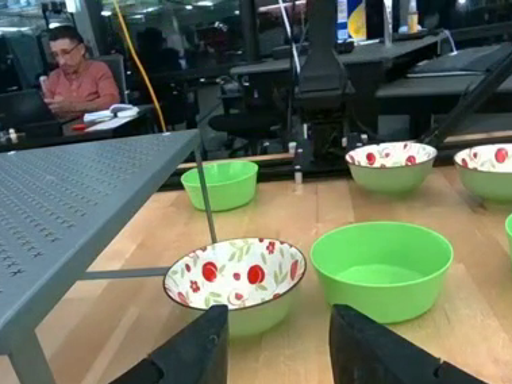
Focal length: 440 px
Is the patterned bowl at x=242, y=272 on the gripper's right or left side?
Looks like left.
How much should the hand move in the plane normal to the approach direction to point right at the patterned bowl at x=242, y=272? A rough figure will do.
Go 0.01 m left and 0.11 m down.
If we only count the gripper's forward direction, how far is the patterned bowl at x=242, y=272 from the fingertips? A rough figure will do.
It's 0.30 m.
